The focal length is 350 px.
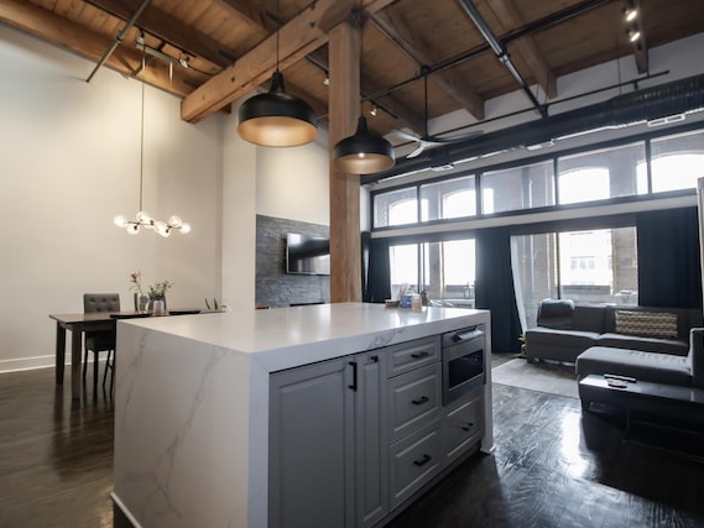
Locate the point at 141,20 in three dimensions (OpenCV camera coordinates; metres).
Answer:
(-2.59, -3.00, 4.25)

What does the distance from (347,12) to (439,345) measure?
315 cm

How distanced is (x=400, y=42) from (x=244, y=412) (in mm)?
4655

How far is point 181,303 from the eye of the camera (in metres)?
5.83

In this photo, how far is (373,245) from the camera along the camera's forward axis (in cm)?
868

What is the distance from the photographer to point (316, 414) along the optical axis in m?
1.32

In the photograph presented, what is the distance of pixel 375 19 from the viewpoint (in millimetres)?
3826

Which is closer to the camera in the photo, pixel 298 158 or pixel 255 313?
pixel 255 313

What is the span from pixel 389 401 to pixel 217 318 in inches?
42.1

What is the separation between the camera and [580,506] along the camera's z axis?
74.4 inches

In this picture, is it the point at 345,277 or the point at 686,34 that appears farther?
the point at 686,34

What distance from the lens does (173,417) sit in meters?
1.41

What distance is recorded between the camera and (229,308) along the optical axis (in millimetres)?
6126

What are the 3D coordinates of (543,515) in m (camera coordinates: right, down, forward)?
(0.97, 1.27, 1.80)

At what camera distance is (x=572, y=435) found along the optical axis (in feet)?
9.11

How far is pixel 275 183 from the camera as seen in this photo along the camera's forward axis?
6.54m

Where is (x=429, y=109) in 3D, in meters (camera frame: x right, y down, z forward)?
(1.45, -2.90, 6.64)

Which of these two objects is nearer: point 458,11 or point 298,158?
point 458,11

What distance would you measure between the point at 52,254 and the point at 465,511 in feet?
18.0

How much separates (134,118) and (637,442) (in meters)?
7.07

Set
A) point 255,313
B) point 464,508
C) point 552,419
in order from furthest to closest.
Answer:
point 552,419 > point 255,313 > point 464,508

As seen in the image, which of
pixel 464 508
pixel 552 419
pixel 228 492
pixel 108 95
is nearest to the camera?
pixel 228 492

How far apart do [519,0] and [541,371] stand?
4527 mm
